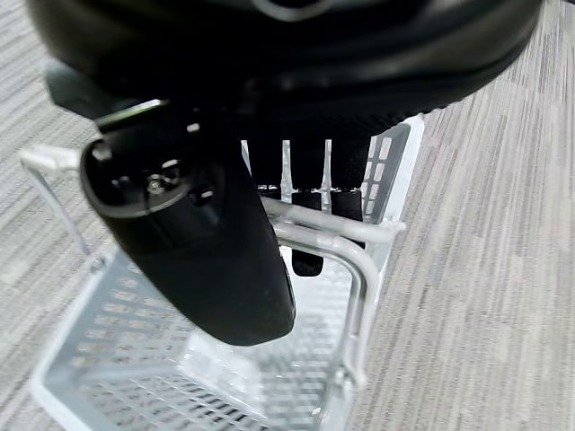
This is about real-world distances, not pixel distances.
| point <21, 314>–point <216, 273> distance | 793 mm. |
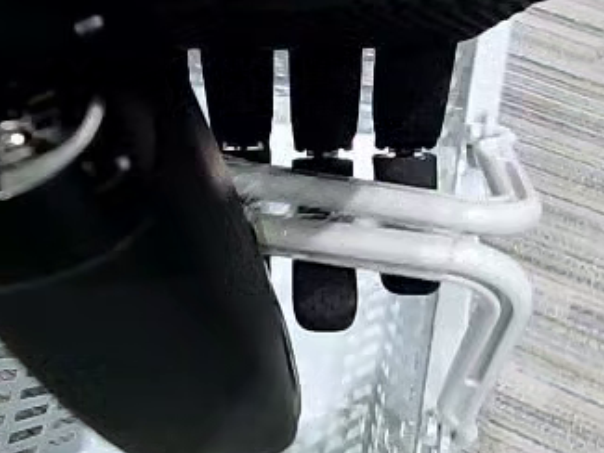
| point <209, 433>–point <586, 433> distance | 628 mm. |
